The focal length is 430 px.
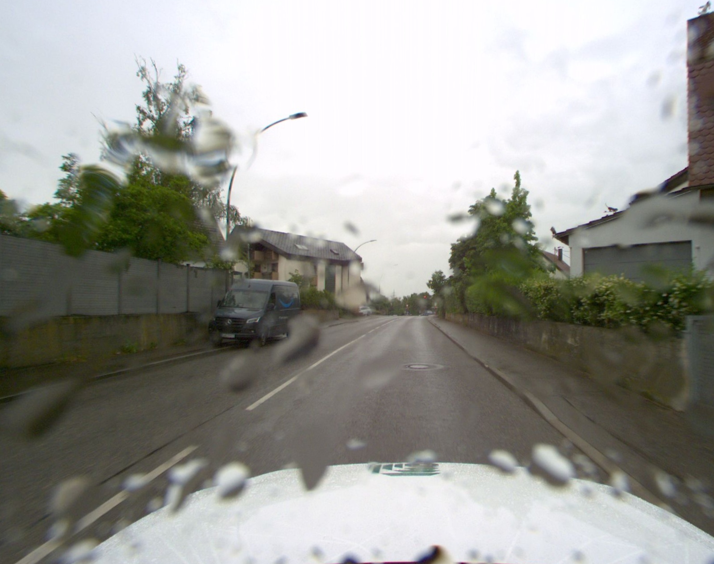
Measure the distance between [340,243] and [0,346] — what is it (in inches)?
2350

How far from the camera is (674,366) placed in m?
5.37

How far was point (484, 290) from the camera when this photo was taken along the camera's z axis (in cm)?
1840

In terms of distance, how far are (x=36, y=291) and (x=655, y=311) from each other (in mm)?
12601

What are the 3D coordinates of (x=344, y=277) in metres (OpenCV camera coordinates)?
(-1.43, -0.51, 64.37)

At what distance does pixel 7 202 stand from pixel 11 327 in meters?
2.70

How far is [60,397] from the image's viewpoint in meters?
8.02

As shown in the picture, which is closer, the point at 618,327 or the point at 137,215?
the point at 618,327

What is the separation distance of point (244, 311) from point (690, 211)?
14.4 m

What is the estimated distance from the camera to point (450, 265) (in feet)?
143

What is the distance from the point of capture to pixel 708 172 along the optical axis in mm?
9278

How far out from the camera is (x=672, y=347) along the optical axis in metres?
5.41

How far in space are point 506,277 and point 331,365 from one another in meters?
7.07

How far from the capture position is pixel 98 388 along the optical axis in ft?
28.8

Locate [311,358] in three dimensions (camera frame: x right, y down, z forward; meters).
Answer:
(-1.22, 2.13, 12.16)

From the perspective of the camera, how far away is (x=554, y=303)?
424 inches

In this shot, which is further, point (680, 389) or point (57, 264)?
point (57, 264)

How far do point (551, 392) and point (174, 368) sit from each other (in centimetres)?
904

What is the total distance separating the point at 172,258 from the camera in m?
15.9

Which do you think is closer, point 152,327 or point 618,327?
point 618,327

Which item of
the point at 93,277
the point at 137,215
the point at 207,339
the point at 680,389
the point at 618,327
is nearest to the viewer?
the point at 680,389

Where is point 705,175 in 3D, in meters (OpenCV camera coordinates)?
(7.98, -2.39, 9.27)

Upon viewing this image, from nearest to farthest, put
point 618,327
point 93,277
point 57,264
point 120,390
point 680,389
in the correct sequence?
point 680,389 → point 618,327 → point 120,390 → point 57,264 → point 93,277
